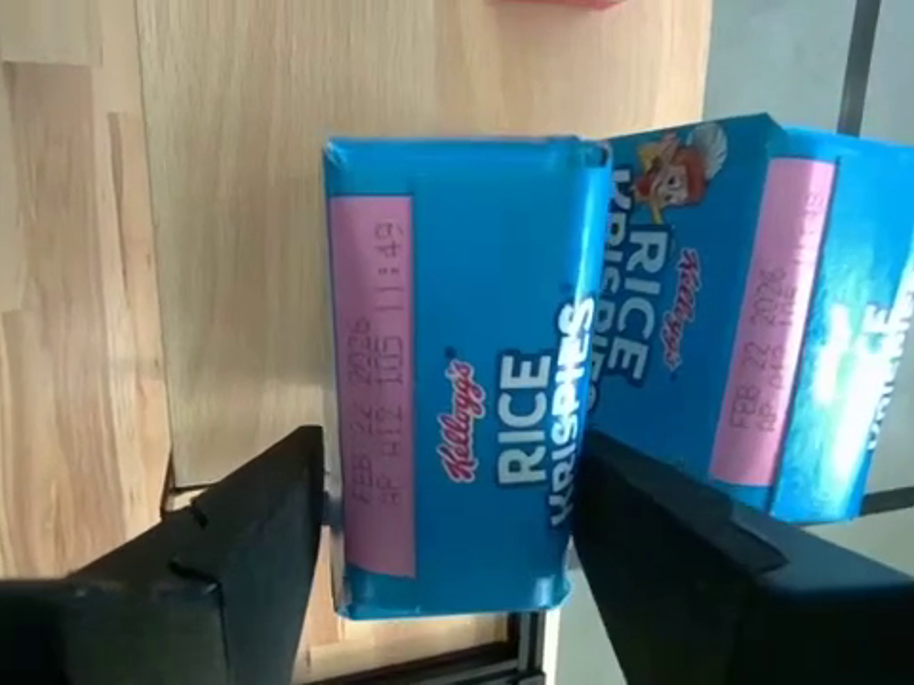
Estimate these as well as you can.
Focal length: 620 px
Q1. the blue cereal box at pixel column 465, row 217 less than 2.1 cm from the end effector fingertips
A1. no

